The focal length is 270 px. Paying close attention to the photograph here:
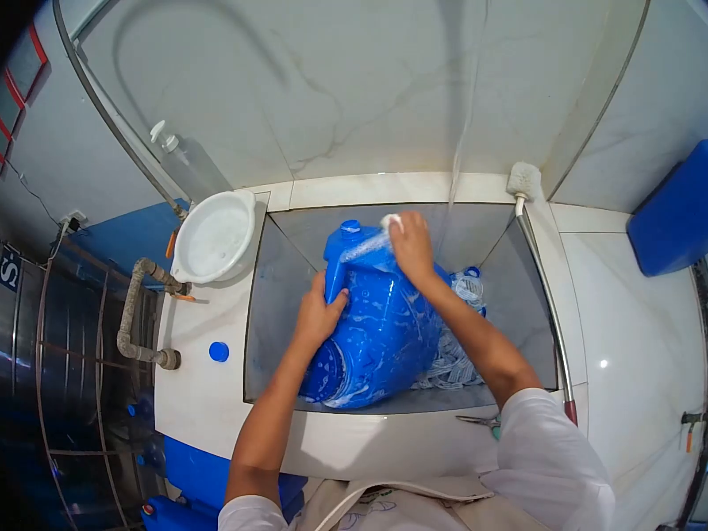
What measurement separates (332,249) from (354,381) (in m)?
0.223

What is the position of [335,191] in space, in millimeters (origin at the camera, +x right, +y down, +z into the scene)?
(-42, -164, 595)

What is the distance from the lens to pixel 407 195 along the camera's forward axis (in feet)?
1.837

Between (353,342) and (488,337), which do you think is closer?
(488,337)

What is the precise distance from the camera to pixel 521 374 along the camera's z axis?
29.1 centimetres

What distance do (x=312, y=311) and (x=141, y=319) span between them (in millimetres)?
1858

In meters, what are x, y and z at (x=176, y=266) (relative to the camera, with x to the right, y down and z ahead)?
(-0.379, 0.003, 0.491)

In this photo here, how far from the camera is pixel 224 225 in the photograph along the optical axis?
52.7cm

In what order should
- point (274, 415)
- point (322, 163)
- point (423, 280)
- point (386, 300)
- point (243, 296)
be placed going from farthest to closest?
point (322, 163) > point (243, 296) > point (386, 300) > point (423, 280) > point (274, 415)

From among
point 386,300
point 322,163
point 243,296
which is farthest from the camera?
point 322,163

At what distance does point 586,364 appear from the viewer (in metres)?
0.359

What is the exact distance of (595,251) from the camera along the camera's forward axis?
0.431 meters

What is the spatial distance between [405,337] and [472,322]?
158 mm

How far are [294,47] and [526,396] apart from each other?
0.576 m

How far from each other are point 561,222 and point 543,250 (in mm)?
105

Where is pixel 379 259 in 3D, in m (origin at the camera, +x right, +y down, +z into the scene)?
(0.041, -0.009, 0.434)

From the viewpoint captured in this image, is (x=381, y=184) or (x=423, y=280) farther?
(x=381, y=184)

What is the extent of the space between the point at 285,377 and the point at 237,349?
19.3 cm

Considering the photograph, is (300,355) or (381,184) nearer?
(300,355)

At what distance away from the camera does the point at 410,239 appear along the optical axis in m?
0.415

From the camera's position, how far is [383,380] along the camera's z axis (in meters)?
0.453

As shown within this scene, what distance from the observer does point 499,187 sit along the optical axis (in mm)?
540

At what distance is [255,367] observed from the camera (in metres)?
0.510
